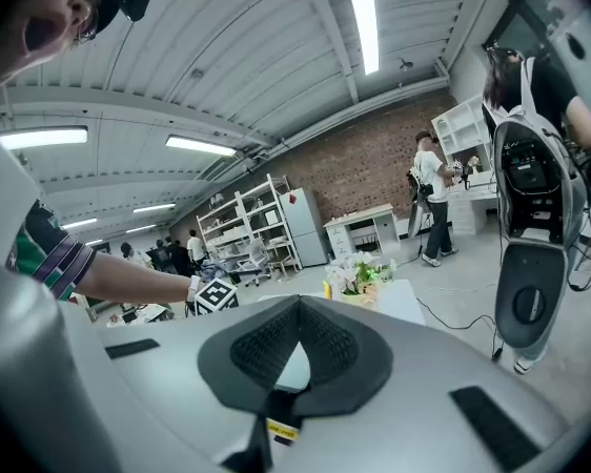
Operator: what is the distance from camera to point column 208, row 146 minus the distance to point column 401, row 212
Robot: -0.62 meters
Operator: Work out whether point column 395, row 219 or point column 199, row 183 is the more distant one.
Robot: point column 199, row 183
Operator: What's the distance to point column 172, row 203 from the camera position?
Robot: 4.19 meters
